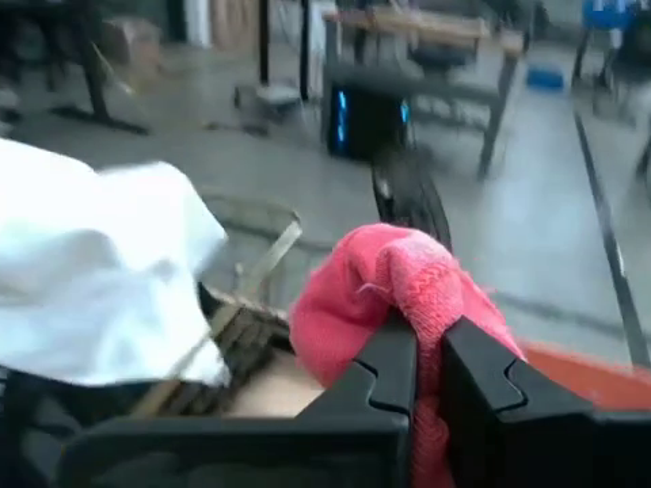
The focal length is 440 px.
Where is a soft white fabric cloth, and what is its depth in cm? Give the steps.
Pixel: (79, 246)
Endpoints: (52, 379), (86, 166)
Size in pixels = sqrt((86 - 52)^2 + (379 - 166)^2) = 216 px
Physical size: about 11.4 cm
Depth = focal length * physical size / size in pixels = 440 * 11.4 / 216 = 23.2 cm
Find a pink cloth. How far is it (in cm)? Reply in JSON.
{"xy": [389, 269], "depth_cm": 9.8}
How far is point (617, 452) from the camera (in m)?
0.036
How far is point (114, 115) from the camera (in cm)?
305.3
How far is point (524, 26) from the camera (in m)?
2.872
